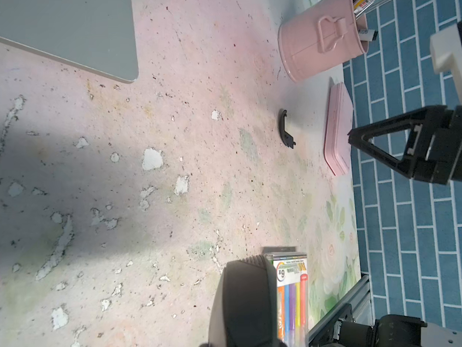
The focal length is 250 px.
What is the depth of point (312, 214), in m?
0.463
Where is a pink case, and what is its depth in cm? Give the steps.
Location: (339, 118)
Edge pixels: (336, 175), (340, 83)
Size in the image = sqrt((340 - 336)^2 + (175 - 83)^2) = 92 px
Actual size ≈ 19.9 cm
Depth = focal length * actual size / size in the image = 250 * 19.9 / 92 = 54.1 cm
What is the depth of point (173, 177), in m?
0.228
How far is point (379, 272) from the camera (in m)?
0.719
